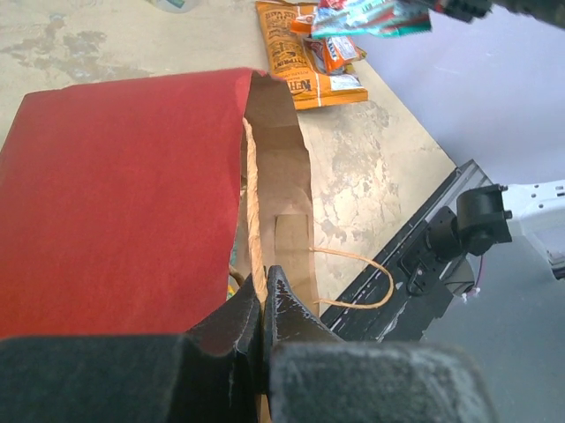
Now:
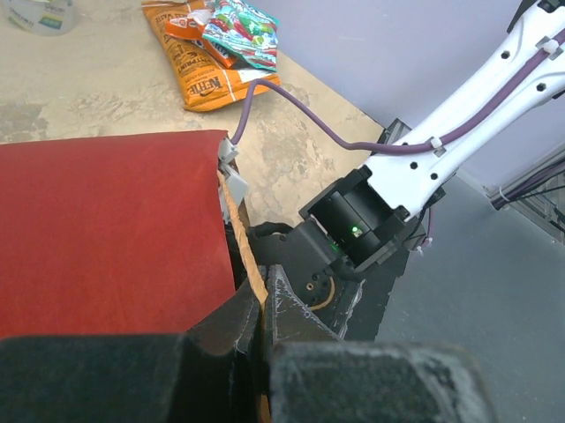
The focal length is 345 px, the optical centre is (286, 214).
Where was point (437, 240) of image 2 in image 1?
[485, 292]
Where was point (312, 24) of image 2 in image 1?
[411, 48]
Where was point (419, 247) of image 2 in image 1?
[465, 294]
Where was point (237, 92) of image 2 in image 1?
[324, 98]
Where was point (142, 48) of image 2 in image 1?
[246, 39]
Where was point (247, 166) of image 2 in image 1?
[316, 171]
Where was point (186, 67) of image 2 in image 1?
[283, 65]
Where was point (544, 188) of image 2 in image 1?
out of view
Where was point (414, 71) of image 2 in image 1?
[504, 117]
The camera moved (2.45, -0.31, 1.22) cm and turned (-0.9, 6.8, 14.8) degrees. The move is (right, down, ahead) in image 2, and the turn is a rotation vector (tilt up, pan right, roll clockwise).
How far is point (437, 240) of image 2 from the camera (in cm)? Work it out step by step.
Match in image 1: (485, 292)
Lens distortion: small
Without the rotation = (485, 292) rotated by (0.9, -6.8, -14.8) degrees = (445, 237)
Parallax in x = 445 - 437 = 8 px, too small to triangulate
Depth by eye ~ 65.0 cm
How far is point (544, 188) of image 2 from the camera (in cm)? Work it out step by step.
Match in image 1: out of view, so can't triangulate
Depth by eye ~ 73.9 cm
